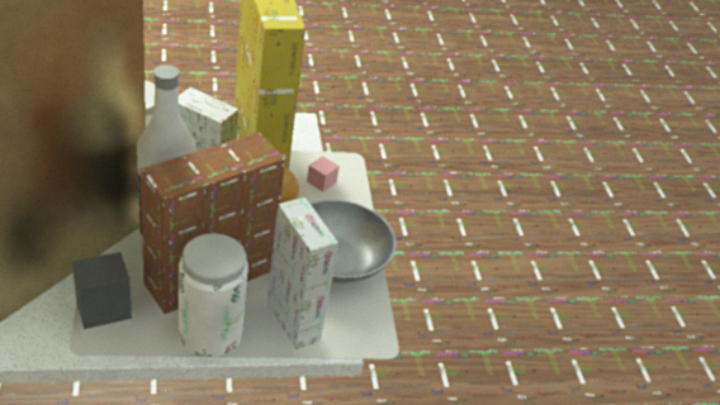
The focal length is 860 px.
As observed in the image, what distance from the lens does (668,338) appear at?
2127 millimetres

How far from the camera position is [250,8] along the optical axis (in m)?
1.25

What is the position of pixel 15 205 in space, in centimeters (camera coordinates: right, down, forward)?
(-41.0, 0.4, 100.3)

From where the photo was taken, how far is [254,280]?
120.5 centimetres

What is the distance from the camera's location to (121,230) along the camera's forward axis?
3.977 ft

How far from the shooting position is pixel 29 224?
104.1 cm

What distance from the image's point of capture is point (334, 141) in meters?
2.52

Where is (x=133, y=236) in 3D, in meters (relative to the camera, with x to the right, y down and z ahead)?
(-0.329, 0.049, 1.234)

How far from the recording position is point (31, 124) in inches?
37.81

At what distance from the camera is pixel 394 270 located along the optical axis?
2.16 metres

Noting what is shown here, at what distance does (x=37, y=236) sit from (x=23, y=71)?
24.2 centimetres

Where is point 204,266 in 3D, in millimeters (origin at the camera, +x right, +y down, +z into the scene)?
(-183, 76, 1007)

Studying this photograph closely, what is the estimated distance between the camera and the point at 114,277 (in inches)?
41.97

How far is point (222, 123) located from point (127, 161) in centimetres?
24.5
